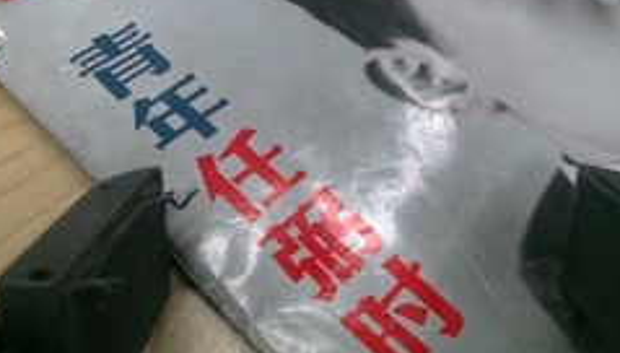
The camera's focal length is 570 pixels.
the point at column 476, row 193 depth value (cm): 11.2
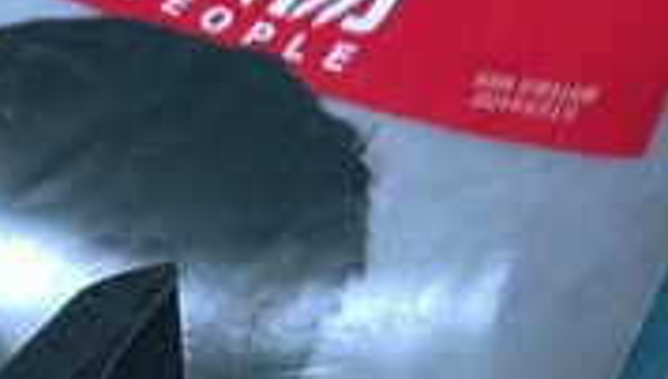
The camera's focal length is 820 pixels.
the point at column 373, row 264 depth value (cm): 12.6
